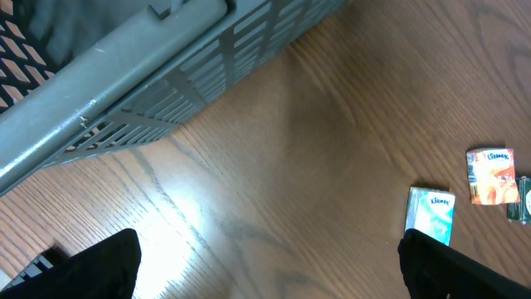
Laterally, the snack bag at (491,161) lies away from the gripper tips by 12 in right.
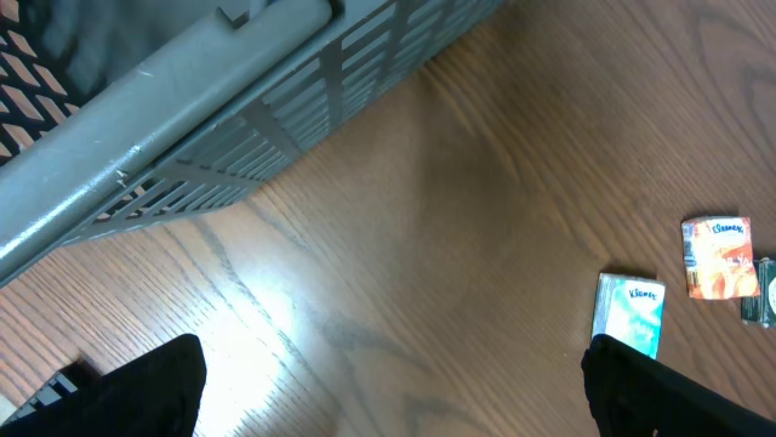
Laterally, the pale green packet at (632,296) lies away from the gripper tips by 8 in right.
